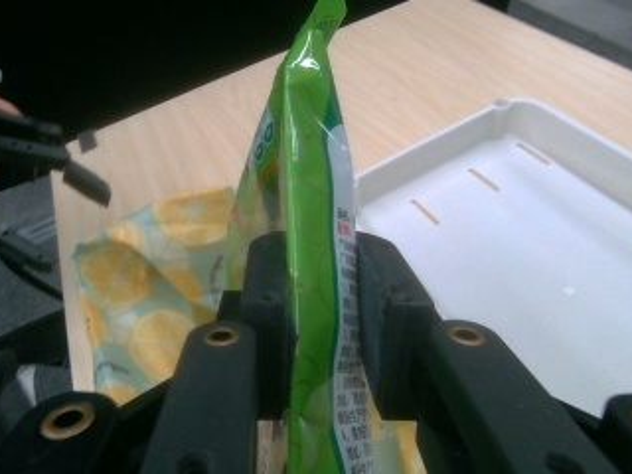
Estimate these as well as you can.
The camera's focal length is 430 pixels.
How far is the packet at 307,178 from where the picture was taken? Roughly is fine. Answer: 0.09 m
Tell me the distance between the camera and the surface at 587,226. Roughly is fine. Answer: 0.35 m
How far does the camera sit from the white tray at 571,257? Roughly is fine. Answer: 0.33 m
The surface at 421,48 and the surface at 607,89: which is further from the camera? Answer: the surface at 421,48
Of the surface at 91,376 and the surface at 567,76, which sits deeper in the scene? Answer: the surface at 567,76
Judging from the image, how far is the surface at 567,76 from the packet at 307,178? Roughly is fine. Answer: 0.49 m
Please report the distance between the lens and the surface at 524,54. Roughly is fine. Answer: 0.50 m
